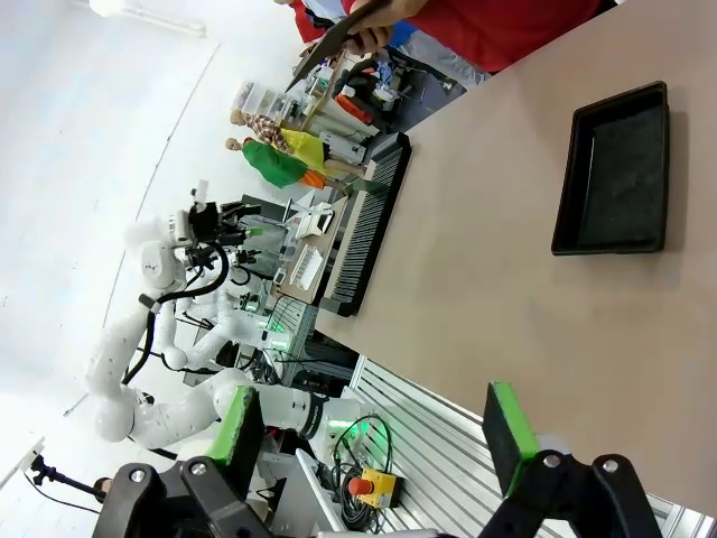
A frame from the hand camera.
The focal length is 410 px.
[request] The surface at (310, 510) vs the surface at (482, 364): is the first one farther from the camera?
[reply] Yep.
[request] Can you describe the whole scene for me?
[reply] The camera looks sideways over a tan tabletop holding a black rectangular tray and a black and white keyboard instrument, with dark gripper fingers with green tips at the edge of the view. White robot arms stand beside the table near a yellow box with a red button. A person in a red top is at the table's edge, and mannequins in colourful clothes are in the cluttered background.
[request] Estimate the real-world distance between the surface at (134, 156) and the surface at (126, 148). No need to be exact. Reply in plain English.
[reply] 7 in or so.
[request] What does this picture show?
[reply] It shows a sideways view of a robotics workspace with white robot arms next to a tan table and a person standing nearby.
[request] I need the actual distance from the tray at (617, 168) to the surface at (664, 123), not the on-screen one. No need to be exact. Reply in plain English.
[reply] roughly 3 in
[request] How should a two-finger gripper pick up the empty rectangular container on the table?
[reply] Pinch one of its raised side walls at the rim and lift it gently while keeping it level.
